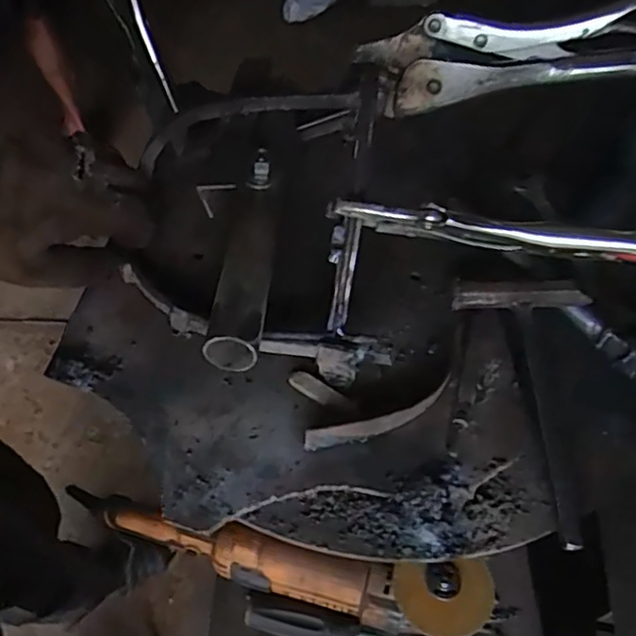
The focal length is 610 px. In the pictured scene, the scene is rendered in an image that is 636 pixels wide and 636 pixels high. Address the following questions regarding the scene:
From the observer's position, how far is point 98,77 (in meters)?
1.555

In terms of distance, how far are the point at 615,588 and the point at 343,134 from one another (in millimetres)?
412

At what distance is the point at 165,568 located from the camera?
1.110m

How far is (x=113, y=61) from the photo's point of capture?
5.003 feet

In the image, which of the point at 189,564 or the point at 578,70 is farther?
the point at 189,564

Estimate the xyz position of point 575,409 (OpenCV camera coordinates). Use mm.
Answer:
(172, 61, 409)

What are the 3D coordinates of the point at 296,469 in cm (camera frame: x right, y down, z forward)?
(-1.2, 8.7, 35.1)

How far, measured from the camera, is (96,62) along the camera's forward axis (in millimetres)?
1536

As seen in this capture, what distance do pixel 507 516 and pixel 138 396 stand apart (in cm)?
23.4

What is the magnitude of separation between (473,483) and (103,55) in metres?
1.522

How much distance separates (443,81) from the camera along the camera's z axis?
0.404 metres

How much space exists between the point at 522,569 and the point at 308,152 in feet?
1.529

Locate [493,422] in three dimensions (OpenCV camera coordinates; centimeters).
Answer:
(11.0, 6.6, 38.4)

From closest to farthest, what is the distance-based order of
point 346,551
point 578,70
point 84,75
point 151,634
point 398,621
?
1. point 346,551
2. point 578,70
3. point 398,621
4. point 151,634
5. point 84,75

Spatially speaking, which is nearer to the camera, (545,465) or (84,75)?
(545,465)

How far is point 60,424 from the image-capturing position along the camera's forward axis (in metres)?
1.309

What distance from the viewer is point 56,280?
389 millimetres

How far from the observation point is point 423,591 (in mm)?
533

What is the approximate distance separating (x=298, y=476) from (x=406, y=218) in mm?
158

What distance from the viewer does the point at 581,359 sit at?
1.427 feet

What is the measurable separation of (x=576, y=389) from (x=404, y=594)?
24.5 cm

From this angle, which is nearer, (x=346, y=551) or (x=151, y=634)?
(x=346, y=551)

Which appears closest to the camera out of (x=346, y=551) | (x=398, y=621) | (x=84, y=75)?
(x=346, y=551)
